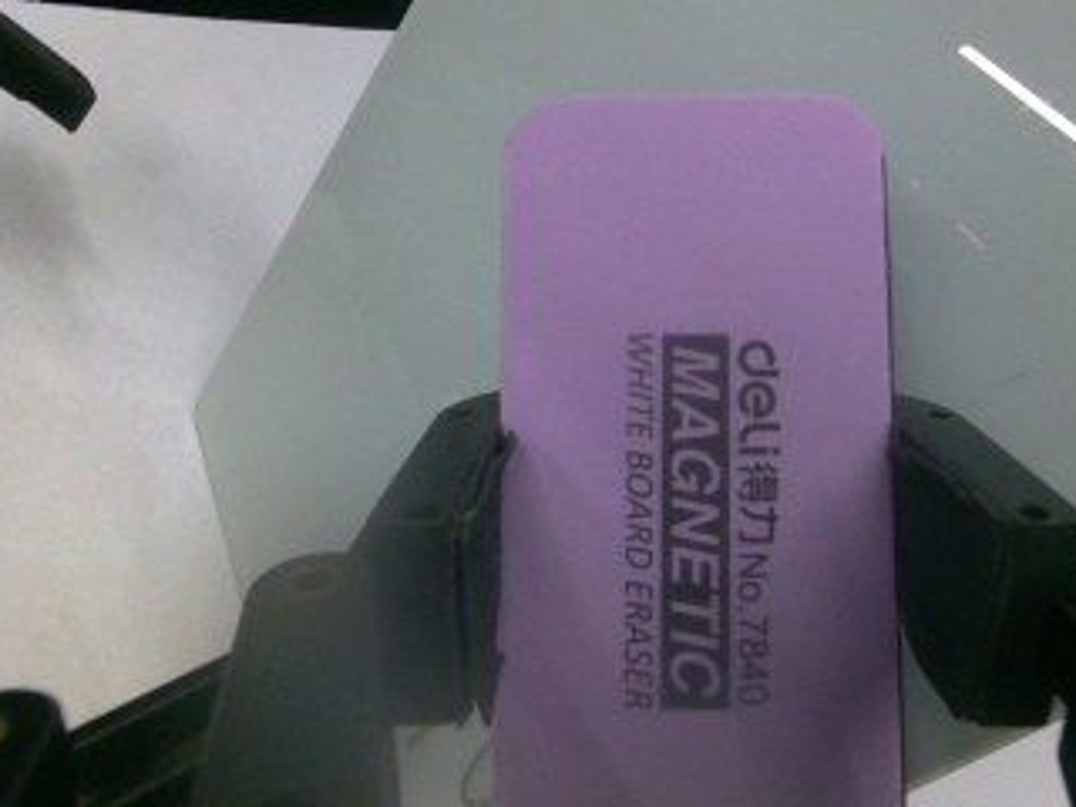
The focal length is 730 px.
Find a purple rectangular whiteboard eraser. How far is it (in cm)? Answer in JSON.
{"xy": [697, 690], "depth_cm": 8.7}
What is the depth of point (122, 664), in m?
0.224
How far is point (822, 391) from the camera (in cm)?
9.0
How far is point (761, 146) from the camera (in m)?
0.093
